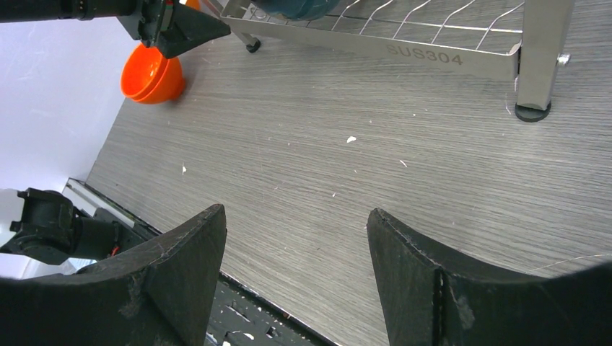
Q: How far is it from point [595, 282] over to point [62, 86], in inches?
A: 33.7 inches
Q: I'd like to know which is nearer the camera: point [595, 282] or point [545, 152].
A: Point [595, 282]
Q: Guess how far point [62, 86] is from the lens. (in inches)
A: 26.0 inches
